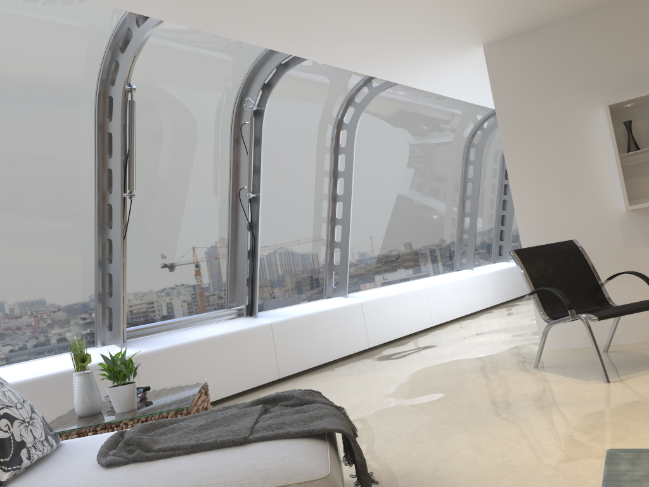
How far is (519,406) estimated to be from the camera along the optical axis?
11.4 ft

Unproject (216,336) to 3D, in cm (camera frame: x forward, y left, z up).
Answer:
(528, 102, -87)

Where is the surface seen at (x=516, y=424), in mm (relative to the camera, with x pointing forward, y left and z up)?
(3132, -1072, -1008)

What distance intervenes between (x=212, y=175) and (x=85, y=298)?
5.61 feet

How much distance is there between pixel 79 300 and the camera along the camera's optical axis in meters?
4.78

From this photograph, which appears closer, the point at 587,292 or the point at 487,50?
the point at 587,292

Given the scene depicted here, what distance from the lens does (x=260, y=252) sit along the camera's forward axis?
631 centimetres

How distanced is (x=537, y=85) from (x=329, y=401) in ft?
12.8

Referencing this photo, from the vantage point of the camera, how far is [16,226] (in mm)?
4339

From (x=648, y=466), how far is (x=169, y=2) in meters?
3.63

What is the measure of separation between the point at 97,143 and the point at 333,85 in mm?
2851

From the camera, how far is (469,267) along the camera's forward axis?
32.0 feet

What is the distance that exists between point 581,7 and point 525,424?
144 inches

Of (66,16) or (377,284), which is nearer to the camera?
(66,16)

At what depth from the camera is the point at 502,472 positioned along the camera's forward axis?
8.20 feet

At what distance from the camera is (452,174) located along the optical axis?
9411 mm

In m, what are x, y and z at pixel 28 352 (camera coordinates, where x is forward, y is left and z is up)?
(4.52, 2.38, -0.88)

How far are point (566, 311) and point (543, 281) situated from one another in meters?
0.29

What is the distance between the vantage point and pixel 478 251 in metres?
10.5

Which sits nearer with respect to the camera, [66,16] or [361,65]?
[66,16]

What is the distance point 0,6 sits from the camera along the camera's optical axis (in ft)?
12.5

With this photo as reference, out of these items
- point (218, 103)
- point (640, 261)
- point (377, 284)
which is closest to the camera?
point (640, 261)

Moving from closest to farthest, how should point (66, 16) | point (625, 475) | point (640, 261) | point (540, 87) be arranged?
point (625, 475) → point (66, 16) → point (640, 261) → point (540, 87)
